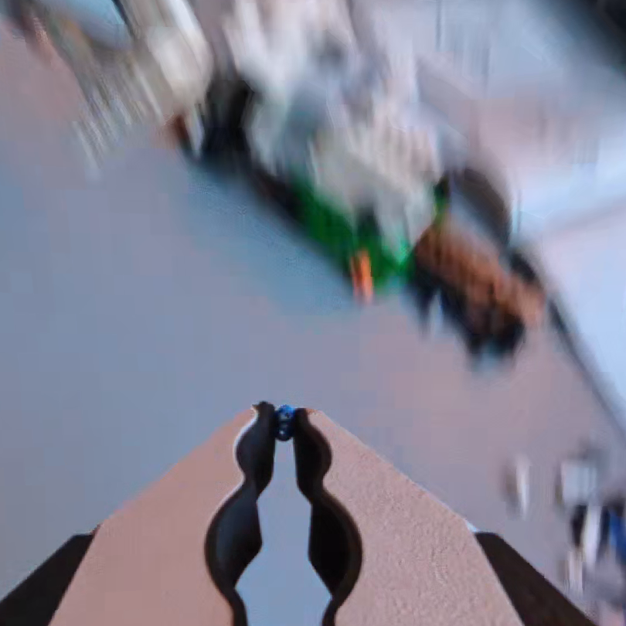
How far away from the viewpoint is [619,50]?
0.592 meters

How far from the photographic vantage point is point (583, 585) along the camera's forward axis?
11.59 inches

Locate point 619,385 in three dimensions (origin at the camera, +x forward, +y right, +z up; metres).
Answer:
(0.380, 0.183, -0.050)

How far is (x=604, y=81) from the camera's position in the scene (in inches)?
22.00

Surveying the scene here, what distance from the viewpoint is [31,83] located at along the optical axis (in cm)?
33.8

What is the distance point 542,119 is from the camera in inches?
18.27

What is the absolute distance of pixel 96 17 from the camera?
214 mm

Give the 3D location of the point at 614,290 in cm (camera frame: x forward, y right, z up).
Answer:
(41.6, 19.0, 0.5)

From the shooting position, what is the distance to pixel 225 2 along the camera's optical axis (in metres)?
0.428

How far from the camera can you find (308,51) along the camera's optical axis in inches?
12.68

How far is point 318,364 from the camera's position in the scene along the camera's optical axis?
0.310 metres

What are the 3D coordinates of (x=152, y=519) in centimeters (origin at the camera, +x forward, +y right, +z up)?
(9.2, -2.5, -3.3)
